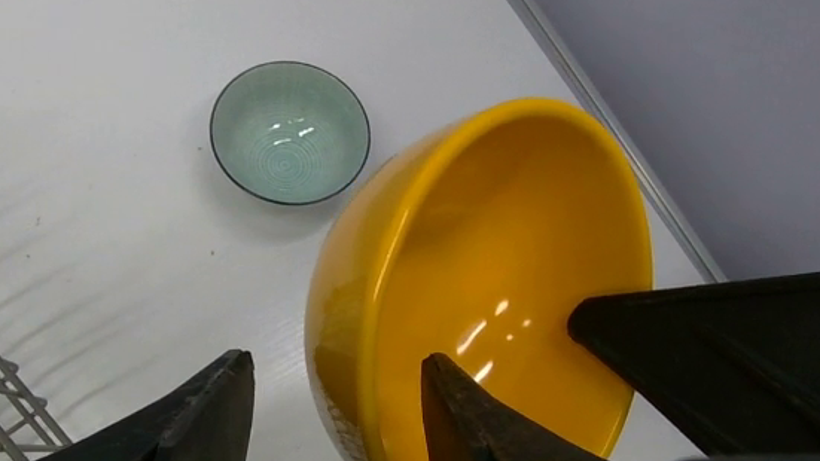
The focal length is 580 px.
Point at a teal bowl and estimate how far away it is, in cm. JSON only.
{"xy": [289, 125], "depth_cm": 45.0}
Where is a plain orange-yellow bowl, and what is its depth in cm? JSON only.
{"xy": [465, 253], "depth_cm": 18.6}
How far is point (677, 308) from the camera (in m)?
0.16
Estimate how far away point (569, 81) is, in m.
0.55
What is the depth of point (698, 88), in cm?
48.8
